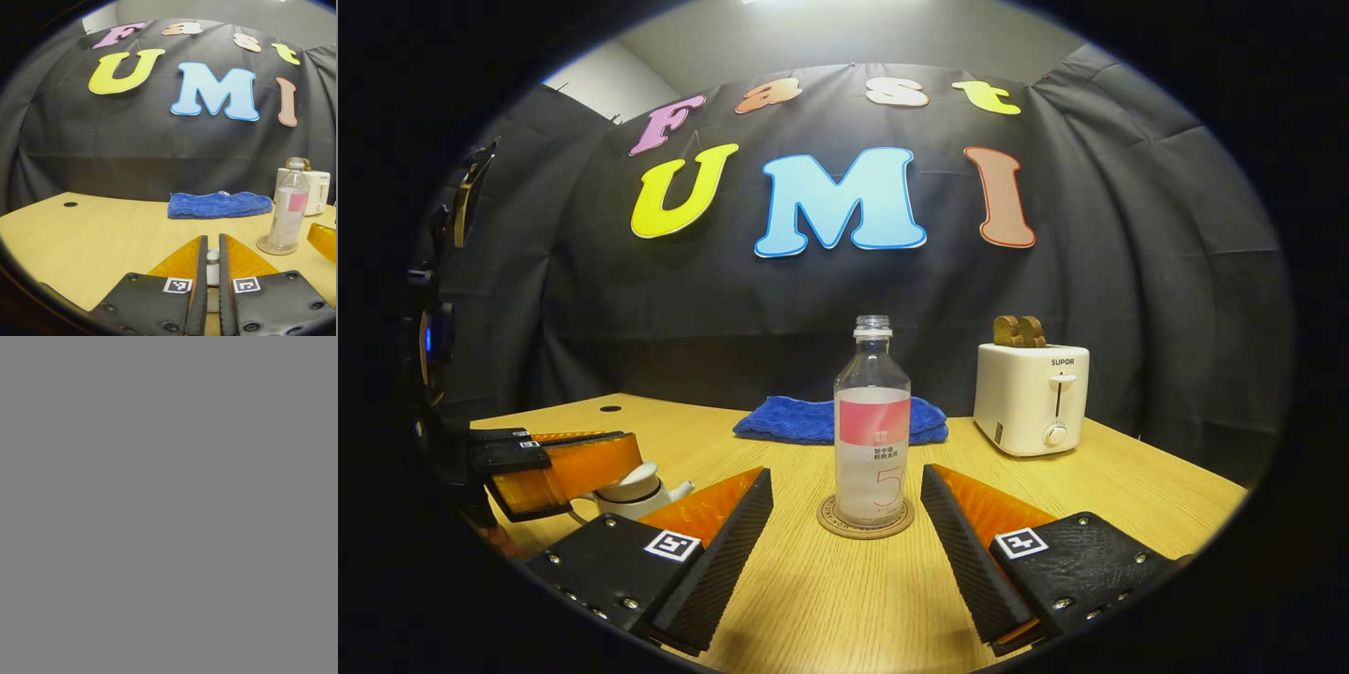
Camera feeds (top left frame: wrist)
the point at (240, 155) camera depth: 57.6 cm
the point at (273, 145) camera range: 56.0 cm
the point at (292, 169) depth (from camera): 19.2 cm
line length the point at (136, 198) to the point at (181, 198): 20.2 cm
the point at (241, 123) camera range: 57.2 cm
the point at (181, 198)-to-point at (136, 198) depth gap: 8.8 cm
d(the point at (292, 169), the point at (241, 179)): 40.3 cm
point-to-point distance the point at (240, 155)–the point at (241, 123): 16.3 cm
